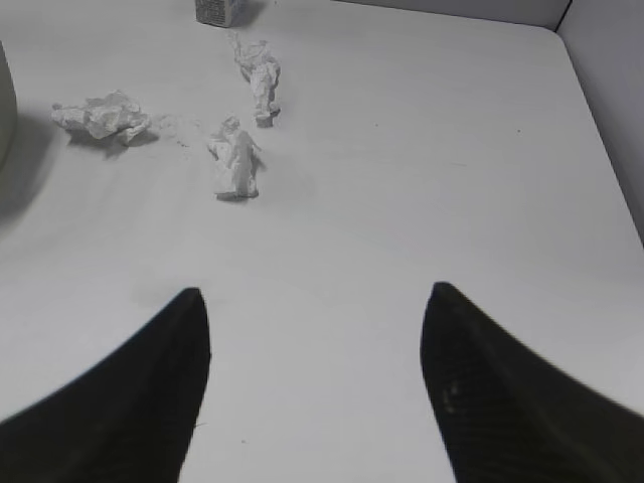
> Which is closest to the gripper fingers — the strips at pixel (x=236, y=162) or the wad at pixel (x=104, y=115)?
The strips
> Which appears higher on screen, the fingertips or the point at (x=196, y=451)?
The fingertips
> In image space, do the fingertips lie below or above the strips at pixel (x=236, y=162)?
Below
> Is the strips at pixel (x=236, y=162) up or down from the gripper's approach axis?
Down
